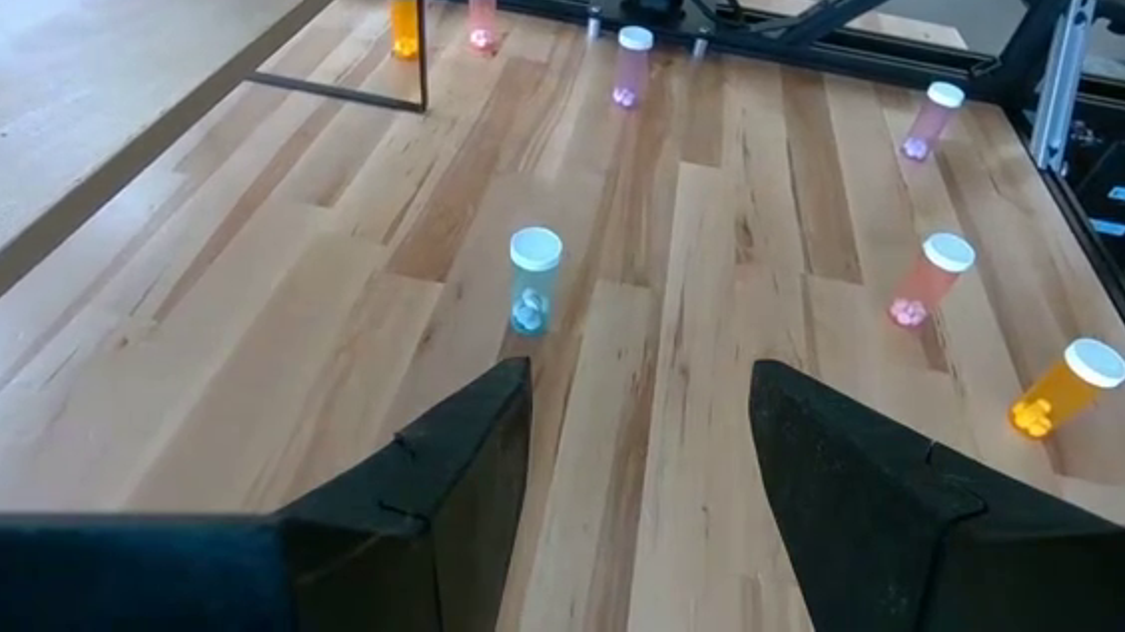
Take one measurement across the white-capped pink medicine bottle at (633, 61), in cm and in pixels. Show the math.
Actual span ~ 6.6 cm
Opposite edges: (628, 107), (637, 25)
Span in the image = sqrt((637 - 628)**2 + (107 - 25)**2) = 82 px
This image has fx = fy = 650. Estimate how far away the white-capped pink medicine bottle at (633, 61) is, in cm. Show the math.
Depth = focal length * actual span / span in the image = 650 * 6.6 / 82 = 52.3 cm
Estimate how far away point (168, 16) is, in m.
0.278
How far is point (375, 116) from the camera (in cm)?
50.0
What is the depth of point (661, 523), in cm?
30.3
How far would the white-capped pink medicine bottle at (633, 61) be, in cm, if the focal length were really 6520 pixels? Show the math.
Depth = focal length * actual span / span in the image = 6520 * 6.6 / 82 = 524.8 cm
